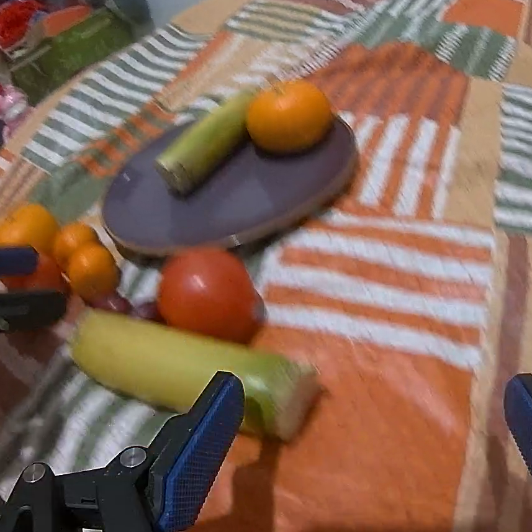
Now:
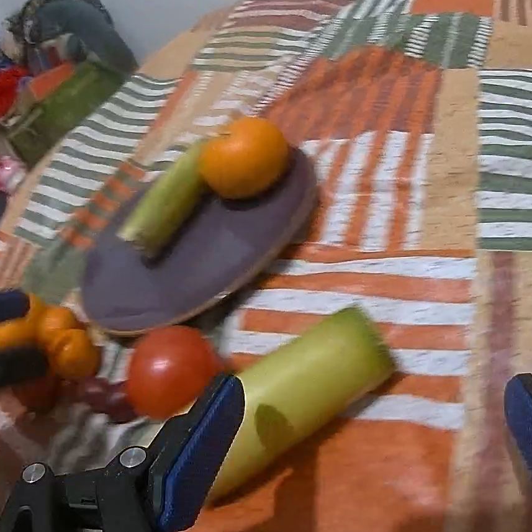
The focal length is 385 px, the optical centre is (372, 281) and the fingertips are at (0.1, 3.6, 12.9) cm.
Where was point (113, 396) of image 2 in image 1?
[134, 312]
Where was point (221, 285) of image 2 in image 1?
[260, 223]
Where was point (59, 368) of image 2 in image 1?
[74, 282]
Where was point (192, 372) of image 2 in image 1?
[230, 293]
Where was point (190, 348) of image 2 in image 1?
[229, 273]
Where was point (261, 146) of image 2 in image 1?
[310, 106]
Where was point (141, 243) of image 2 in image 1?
[179, 174]
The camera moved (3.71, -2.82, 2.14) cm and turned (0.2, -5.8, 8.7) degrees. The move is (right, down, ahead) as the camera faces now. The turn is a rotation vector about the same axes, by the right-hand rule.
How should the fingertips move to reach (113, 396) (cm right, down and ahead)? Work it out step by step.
In image 1: (134, 312)
Lens distortion: too large to triangulate
Depth: about 16.3 cm
Right of the camera: about -13.6 cm
Down from the camera: about 6.1 cm
Offset = (right, down, depth) - fingertips = (-13.6, 6.1, 16.3) - (0.1, 3.6, 12.9) = (-13.7, 2.5, 3.4) cm
Between the fingers? no
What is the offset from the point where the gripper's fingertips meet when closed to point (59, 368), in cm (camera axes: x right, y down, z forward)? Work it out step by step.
In image 1: (74, 282)
Lens distortion: too large to triangulate
Depth: about 17.5 cm
Right of the camera: about -19.4 cm
Down from the camera: about 5.4 cm
Offset = (right, down, depth) - fingertips = (-19.4, 5.4, 17.5) - (0.1, 3.6, 12.9) = (-19.5, 1.8, 4.6) cm
Between the fingers? no
